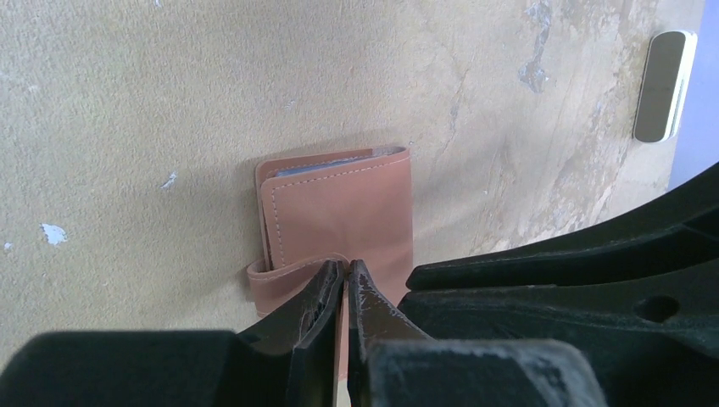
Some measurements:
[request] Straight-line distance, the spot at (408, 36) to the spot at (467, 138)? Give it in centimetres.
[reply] 7.3
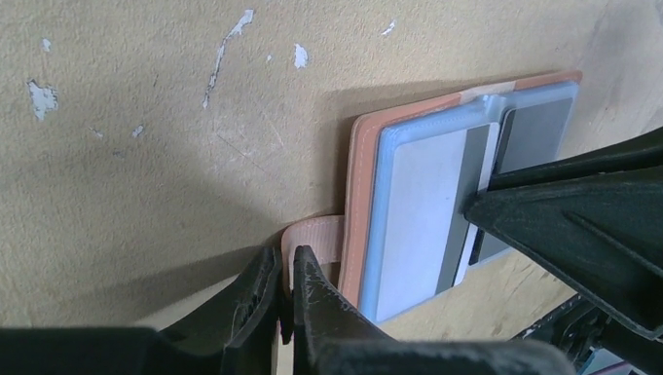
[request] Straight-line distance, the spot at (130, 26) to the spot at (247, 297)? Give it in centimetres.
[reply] 7.1
